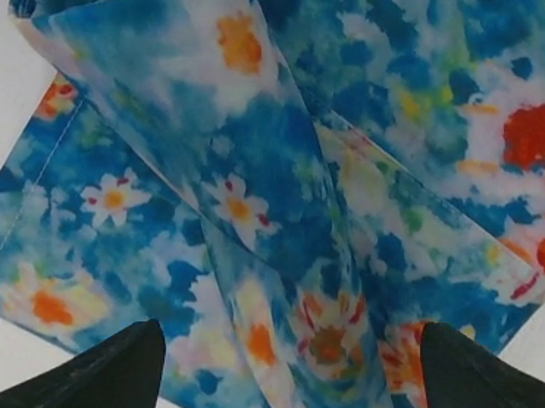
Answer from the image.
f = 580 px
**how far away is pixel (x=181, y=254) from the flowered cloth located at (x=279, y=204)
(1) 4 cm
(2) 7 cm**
2

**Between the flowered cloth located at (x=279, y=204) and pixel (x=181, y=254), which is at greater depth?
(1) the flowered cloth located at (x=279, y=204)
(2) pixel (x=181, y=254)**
2

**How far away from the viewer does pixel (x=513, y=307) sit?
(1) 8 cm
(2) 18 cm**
2

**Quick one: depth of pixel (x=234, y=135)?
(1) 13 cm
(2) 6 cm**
1

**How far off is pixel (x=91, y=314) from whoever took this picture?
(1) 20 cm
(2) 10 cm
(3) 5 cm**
1

